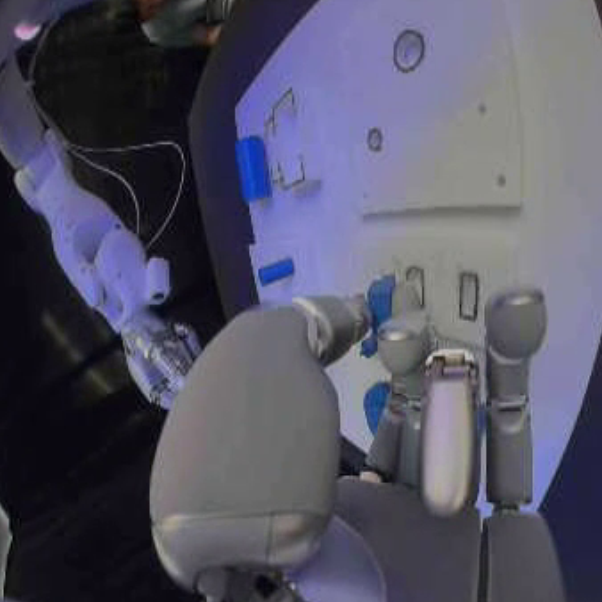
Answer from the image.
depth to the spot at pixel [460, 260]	11.8 centimeters
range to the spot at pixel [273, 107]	21.3 centimeters
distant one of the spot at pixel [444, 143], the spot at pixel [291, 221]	the spot at pixel [291, 221]
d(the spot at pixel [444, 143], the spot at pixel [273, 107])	16.8 centimeters
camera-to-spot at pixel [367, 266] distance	18.4 centimeters
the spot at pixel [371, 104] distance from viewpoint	14.1 centimeters
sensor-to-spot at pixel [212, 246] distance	58.1 centimeters
